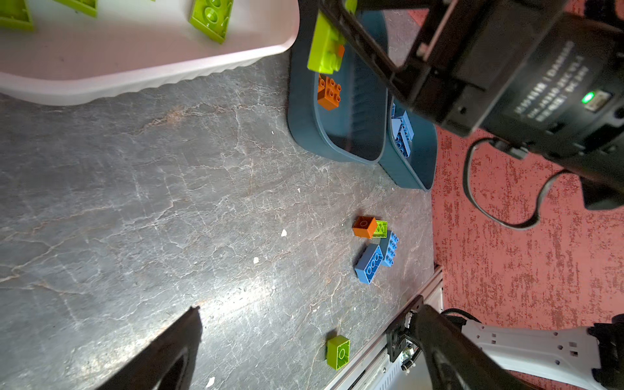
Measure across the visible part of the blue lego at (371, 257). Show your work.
Physical span ~ 7.2 cm
Edge pixels: (359, 280), (379, 245)
Span in the image = sqrt((379 - 359)**2 + (280 - 245)**2) = 40 px
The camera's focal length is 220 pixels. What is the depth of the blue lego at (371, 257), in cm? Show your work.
Depth = focal length * physical span / span in the image = 220 * 7.2 / 40 = 39.6 cm
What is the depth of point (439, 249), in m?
0.771
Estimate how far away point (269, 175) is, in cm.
27.3
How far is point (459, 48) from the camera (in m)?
0.098
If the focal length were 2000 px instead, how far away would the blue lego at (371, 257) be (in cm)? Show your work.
Depth = focal length * physical span / span in the image = 2000 * 7.2 / 40 = 360.0 cm
